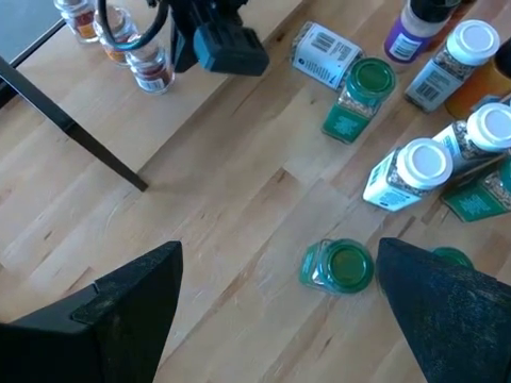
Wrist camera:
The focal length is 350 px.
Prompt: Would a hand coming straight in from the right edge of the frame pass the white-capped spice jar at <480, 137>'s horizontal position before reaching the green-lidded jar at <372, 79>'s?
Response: yes

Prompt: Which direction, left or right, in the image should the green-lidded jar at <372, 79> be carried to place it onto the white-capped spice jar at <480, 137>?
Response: right

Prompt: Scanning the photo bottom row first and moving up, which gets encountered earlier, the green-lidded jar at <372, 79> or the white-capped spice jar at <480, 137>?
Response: the white-capped spice jar

